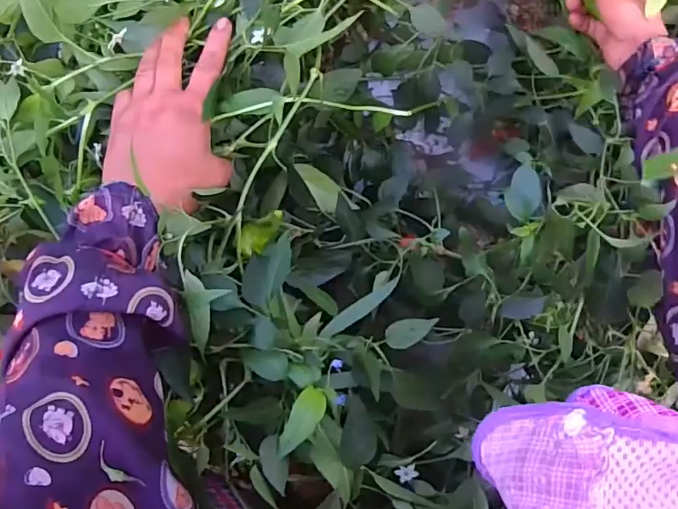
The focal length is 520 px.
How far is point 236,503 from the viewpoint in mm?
326

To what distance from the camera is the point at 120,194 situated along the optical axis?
299mm

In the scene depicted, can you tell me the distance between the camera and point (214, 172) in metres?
0.371

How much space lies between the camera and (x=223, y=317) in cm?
34.1

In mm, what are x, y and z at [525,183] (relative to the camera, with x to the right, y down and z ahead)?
(135, -52, 361)

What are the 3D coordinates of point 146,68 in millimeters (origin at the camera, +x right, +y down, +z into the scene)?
(-158, -140, 375)

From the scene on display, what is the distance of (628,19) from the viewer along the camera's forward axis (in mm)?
348

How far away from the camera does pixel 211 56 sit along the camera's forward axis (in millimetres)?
377

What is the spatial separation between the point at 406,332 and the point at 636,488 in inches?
8.95

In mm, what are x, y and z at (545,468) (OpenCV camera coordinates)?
(70, 79, 167)

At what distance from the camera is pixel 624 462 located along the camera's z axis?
134 mm

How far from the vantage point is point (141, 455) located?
0.241 m

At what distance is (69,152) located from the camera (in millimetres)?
395
